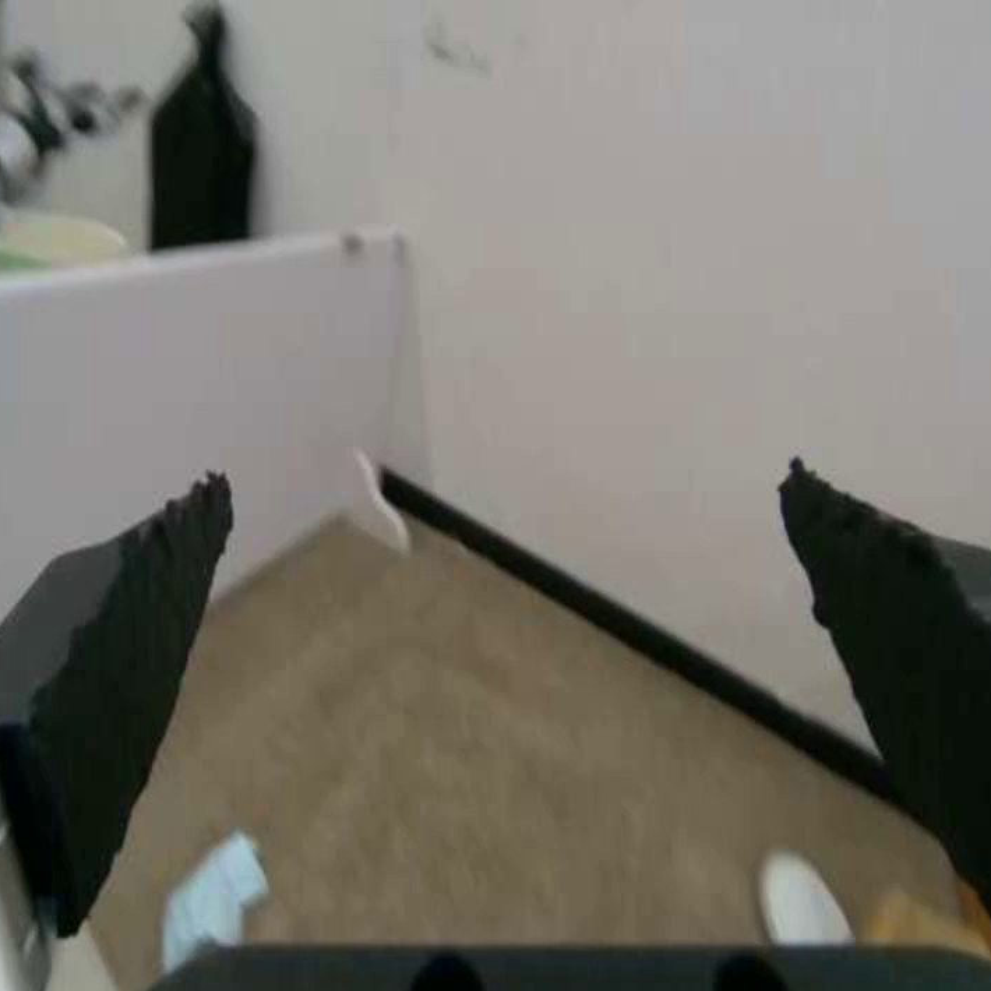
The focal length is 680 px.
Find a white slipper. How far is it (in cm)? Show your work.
Location: (800, 909)
Endpoints: (761, 899), (834, 897)
Size in the image = √((834 - 761)² + (899 - 897)²) = 73 px
True size ≈ 9.4 cm
Distance = focal length × true size / size in the image = 680 × 9.4 / 73 = 87.6 cm
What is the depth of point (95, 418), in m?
0.780
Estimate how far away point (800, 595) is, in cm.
108.6
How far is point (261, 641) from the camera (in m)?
1.027
